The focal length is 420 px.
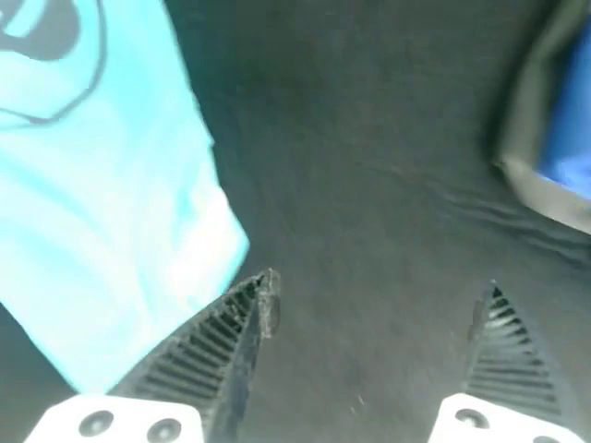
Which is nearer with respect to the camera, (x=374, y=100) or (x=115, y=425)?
(x=115, y=425)

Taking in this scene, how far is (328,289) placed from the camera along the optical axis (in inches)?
9.46

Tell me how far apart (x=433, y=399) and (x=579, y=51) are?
0.20m

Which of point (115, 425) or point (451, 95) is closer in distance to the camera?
point (115, 425)

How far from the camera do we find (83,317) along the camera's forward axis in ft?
0.76

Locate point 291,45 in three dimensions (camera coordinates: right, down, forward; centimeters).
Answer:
(0.0, -9.5, 23.4)

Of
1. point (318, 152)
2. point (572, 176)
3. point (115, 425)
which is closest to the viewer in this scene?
point (115, 425)

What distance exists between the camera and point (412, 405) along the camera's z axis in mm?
243

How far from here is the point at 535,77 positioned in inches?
8.63

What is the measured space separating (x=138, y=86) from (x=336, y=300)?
0.16m

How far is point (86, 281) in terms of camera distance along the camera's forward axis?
0.23m

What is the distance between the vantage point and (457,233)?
0.788ft

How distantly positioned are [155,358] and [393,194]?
0.18 metres

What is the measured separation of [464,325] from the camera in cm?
24.2

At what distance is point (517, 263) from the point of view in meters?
0.24

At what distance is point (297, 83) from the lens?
23.6 centimetres

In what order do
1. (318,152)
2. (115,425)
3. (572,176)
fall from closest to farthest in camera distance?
1. (115,425)
2. (572,176)
3. (318,152)

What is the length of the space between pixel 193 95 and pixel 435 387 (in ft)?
0.71

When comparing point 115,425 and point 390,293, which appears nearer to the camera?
point 115,425

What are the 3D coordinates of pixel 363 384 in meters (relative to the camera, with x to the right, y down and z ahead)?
(0.042, 0.097, 0.242)

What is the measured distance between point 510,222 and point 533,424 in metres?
0.19

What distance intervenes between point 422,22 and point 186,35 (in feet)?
0.43

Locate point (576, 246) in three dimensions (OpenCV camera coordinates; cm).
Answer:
(16.4, 1.8, 24.1)
